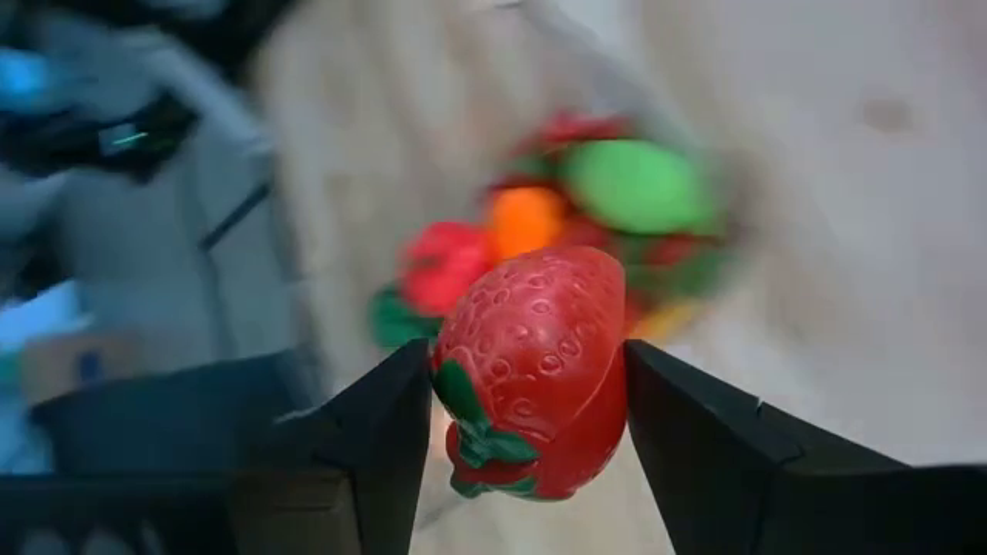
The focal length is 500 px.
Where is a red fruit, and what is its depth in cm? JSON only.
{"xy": [529, 383], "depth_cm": 8.4}
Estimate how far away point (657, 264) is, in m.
0.282
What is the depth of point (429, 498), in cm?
38.5
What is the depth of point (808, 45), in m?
0.249
